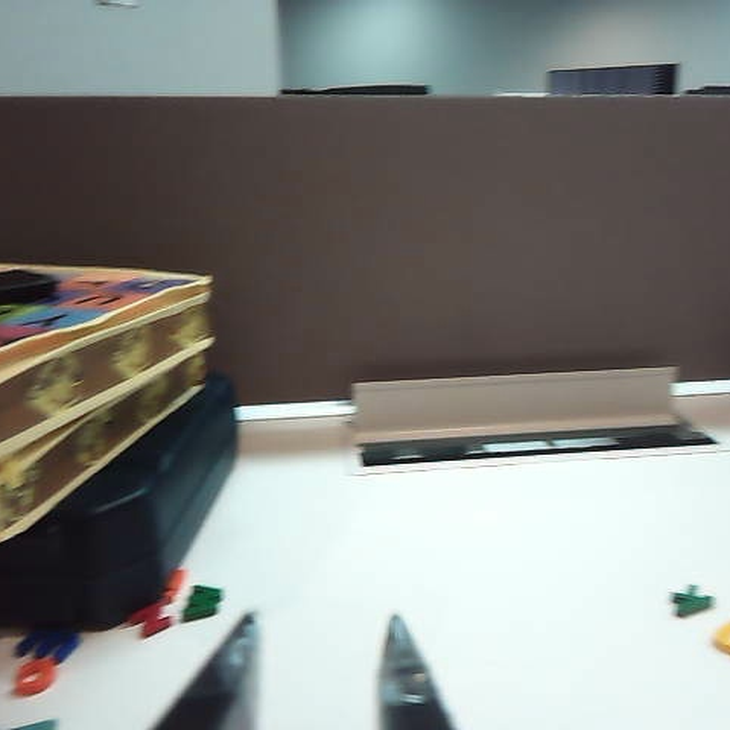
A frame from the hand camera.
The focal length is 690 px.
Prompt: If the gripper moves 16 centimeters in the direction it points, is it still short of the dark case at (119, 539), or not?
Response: yes

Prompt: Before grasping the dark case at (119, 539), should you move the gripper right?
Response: no

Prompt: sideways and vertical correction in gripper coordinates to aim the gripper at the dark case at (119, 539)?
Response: 16.4 centimeters left and 23.0 centimeters down

